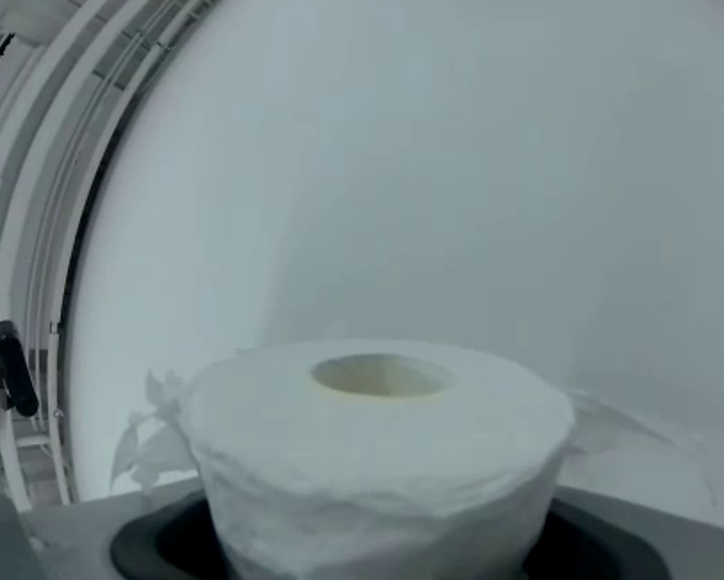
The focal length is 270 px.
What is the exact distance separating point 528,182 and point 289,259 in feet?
0.882

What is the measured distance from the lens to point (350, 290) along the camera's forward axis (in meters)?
0.281

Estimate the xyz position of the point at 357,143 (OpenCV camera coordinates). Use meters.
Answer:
(-0.007, -0.181, 0.325)

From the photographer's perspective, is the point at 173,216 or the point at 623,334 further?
the point at 173,216

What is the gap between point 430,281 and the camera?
24.6 cm

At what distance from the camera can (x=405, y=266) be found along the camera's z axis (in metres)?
0.260

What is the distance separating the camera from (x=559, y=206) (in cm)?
21.0

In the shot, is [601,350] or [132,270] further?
[132,270]

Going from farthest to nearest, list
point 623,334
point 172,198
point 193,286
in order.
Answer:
point 172,198 → point 193,286 → point 623,334

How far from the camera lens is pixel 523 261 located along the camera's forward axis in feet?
0.701

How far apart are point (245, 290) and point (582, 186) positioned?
39.7 centimetres

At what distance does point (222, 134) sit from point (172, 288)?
1.030 ft

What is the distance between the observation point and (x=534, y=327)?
0.648ft

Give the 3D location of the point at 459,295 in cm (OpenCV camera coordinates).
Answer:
(8.6, 0.3, 23.2)

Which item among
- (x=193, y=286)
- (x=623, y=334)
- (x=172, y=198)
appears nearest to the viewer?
(x=623, y=334)

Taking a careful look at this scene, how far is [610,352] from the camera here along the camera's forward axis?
0.537 ft

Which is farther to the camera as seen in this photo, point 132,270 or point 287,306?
point 132,270

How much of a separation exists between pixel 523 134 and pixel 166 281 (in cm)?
59.6

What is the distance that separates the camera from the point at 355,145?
32.6cm

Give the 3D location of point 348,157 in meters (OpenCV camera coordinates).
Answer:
(-0.017, -0.162, 0.326)

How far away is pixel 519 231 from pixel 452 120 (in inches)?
5.96

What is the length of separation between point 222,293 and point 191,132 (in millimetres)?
488

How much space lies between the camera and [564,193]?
8.25 inches
